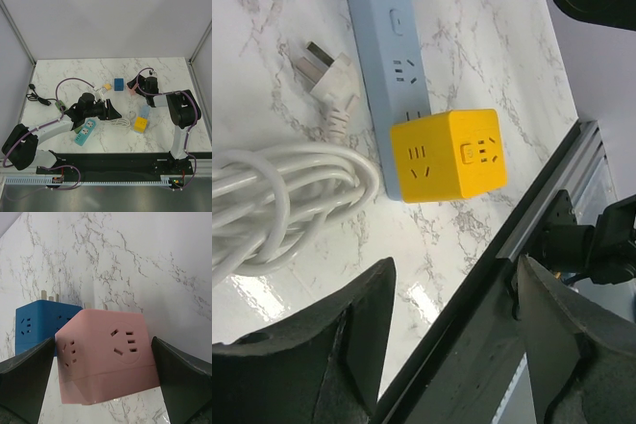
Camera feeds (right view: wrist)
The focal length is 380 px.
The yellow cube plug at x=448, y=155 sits 24.9 cm from the camera.
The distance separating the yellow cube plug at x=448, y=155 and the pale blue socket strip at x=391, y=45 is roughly 10.4 cm.
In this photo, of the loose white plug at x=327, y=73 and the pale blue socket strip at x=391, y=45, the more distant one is the pale blue socket strip.
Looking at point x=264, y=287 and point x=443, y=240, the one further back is point x=443, y=240.
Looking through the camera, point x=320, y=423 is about 7.2 cm away.
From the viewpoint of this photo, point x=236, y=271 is 21.3 cm away.
